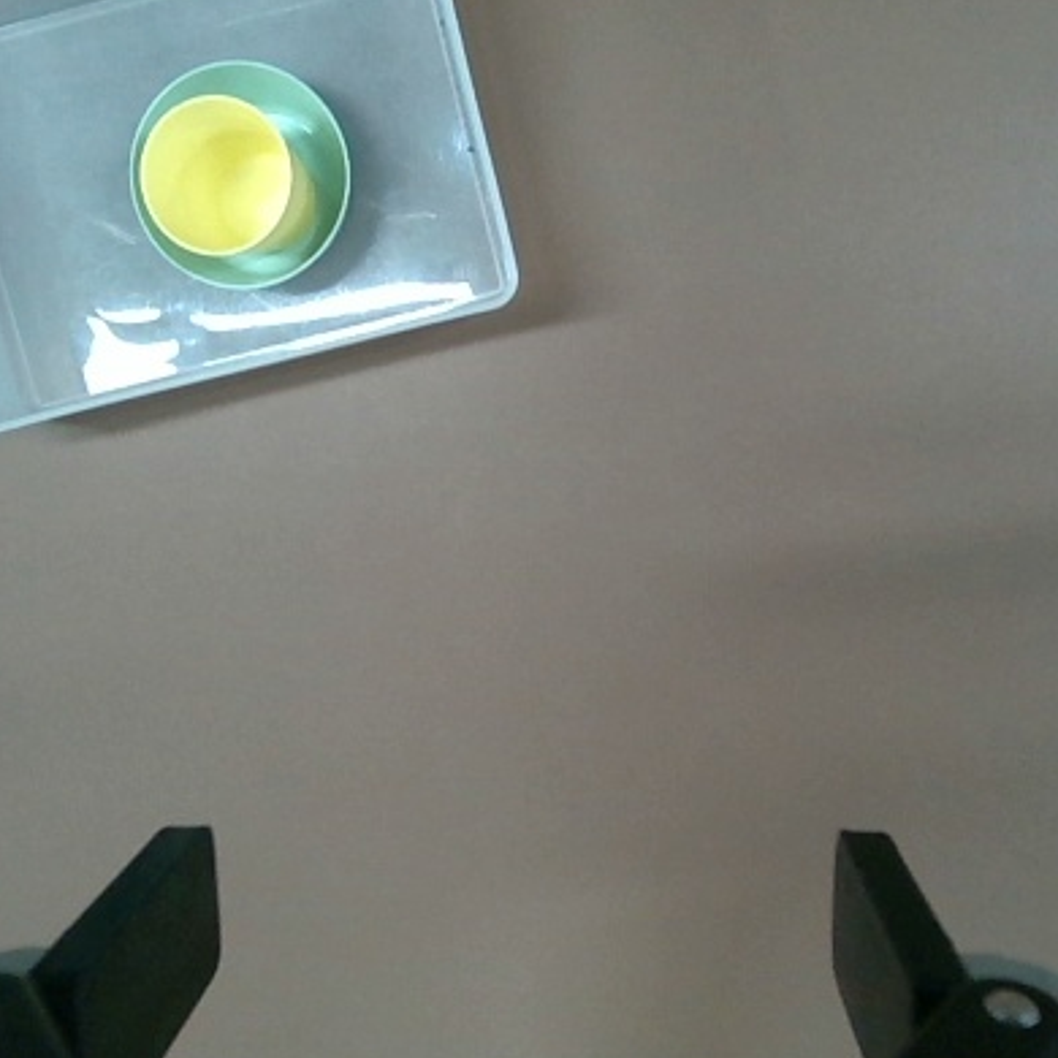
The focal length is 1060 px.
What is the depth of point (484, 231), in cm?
60.5
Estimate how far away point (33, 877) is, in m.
0.654
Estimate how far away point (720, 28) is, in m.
0.588
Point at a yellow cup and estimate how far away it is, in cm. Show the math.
Location: (223, 185)
Opposite edges: (139, 176), (310, 176)
Size in the image = 310 - 139 = 171 px
Actual size ≈ 8.4 cm
Distance from the camera = focal length × actual size / size in the image = 1060 × 8.4 / 171 = 52.1 cm
